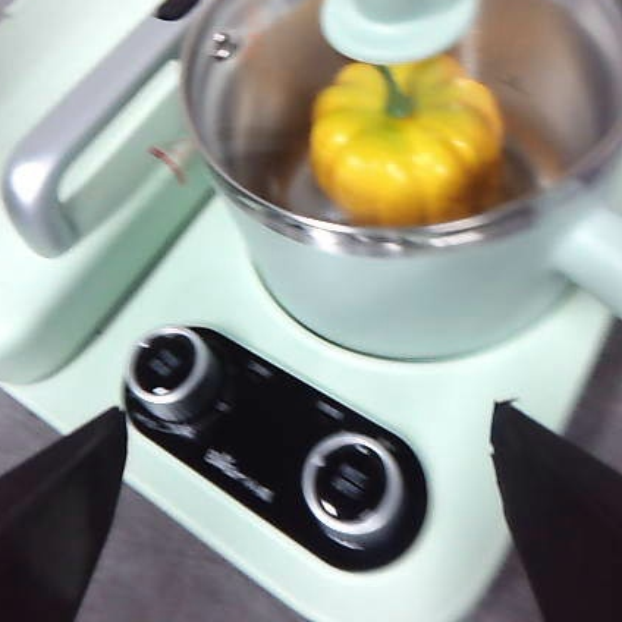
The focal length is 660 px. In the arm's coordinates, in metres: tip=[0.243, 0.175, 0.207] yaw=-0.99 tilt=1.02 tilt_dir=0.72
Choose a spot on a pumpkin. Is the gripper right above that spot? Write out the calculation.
Pumpkin: at (410, 140)
Where the gripper would land: (392, 577)
Error right in the image: about 0.025 m
Error up in the image: about 0.145 m
Image right, in the arm's axes = (cos(yaw), sin(yaw)) = (cos(-0.99), sin(-0.99)) = (0.549, -0.836)
Image up, in the arm's axes = (-sin(yaw), cos(yaw)) = (0.836, 0.549)
Move = error right * image right + error up * image up = 0.025 * (0.549, -0.836) + 0.145 * (0.836, 0.549) = (0.135, 0.059) m
Target = tip + move = (0.243, 0.175) + (0.135, 0.059) = (0.378, 0.234) m
Distance to move = sqrt(0.135^2 + 0.059^2) = 0.147 m
Lined up (within 0.02 m)? 0.147 >= 0.02, so no
